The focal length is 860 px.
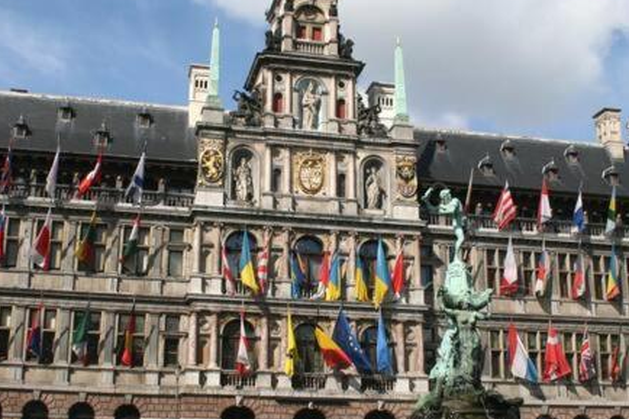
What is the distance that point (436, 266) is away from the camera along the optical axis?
157 feet

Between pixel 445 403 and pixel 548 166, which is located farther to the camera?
pixel 548 166

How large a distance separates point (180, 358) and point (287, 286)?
6522 millimetres

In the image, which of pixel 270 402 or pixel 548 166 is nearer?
pixel 270 402

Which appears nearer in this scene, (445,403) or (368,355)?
(445,403)

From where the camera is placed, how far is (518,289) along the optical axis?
158 ft

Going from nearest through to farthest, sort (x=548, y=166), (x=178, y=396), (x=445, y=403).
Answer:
1. (x=445, y=403)
2. (x=178, y=396)
3. (x=548, y=166)

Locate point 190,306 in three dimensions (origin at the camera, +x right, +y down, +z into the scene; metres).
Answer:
(-6.22, 4.87, 43.08)

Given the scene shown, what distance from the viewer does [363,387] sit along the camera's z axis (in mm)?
43382

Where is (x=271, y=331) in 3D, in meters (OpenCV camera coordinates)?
(-2.16, 6.11, 43.33)

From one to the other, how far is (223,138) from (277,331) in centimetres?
1048

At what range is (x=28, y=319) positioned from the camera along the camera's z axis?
1654 inches

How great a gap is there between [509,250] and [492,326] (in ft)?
14.5

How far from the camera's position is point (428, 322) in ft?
152

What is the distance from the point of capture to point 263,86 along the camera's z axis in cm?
4732

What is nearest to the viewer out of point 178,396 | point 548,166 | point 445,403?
point 445,403

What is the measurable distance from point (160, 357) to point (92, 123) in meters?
14.0

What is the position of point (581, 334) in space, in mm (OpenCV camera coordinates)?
(14763, 6890, 48479)

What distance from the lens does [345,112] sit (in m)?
47.7

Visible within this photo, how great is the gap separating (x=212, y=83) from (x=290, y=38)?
5.09m

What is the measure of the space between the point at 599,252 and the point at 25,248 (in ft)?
104

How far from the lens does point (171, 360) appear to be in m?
43.3

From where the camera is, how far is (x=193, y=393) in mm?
41566
